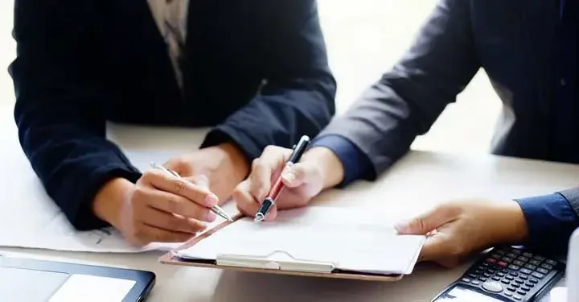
What's the distance from my viewpoint to the clipboard clip? I need it in cm. -> roughly 108.5 cm
Tell me how far into the scene the clipboard sits, measured from the camera. I need it in cm. -> roughly 108.6 cm
Need depth of the white paper seen at [319, 241] from the camera. I need it in cm. -> roughly 114.4 cm
